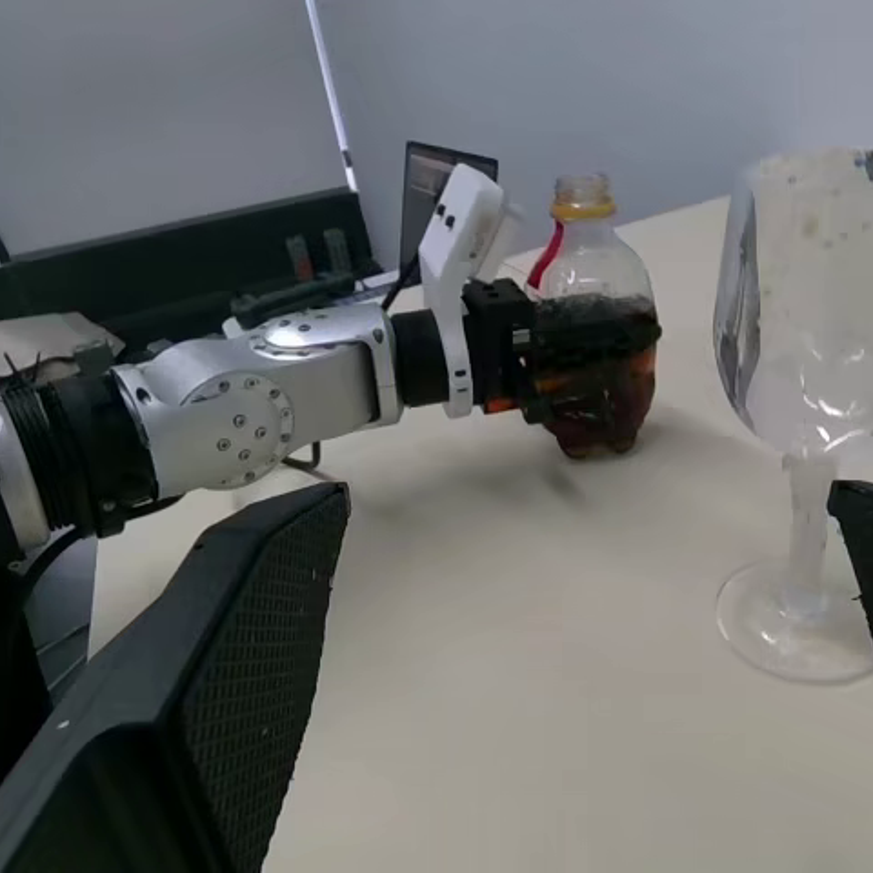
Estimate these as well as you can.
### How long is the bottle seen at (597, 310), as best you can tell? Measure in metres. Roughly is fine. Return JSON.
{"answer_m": 0.15}

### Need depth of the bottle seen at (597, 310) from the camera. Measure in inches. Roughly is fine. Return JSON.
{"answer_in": 15}

